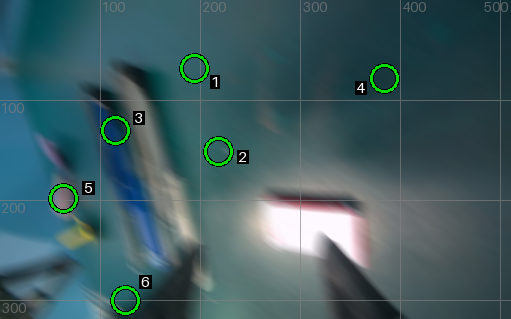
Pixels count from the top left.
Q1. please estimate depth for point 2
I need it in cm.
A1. ~18.9 centimeters.

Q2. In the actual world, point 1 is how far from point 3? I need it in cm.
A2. ~18.3 centimeters.

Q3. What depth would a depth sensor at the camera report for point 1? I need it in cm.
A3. ~18.4 centimeters.

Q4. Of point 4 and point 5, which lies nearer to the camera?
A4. Point 4.

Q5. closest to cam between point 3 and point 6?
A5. Point 3.

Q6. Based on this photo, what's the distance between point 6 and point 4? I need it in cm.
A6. ~65.2 centimeters.

